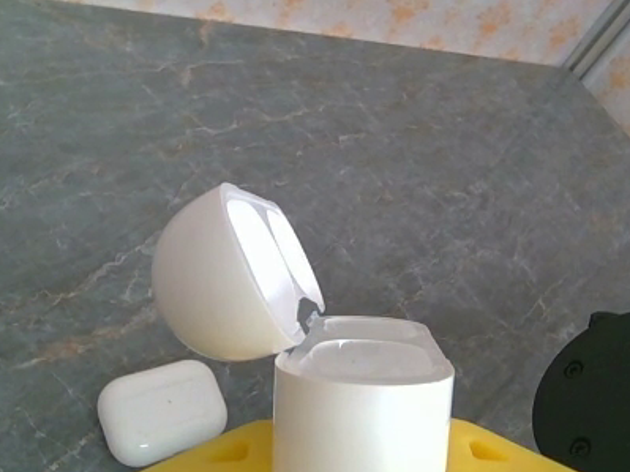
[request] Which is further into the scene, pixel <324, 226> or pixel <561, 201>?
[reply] pixel <561, 201>
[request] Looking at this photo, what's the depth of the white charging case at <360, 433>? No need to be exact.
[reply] 0.06 m
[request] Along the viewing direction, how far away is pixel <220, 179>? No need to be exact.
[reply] 0.45 m
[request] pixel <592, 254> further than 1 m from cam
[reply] nope
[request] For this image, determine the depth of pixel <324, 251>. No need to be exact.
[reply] 0.44 m
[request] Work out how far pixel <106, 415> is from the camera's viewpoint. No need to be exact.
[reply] 0.30 m
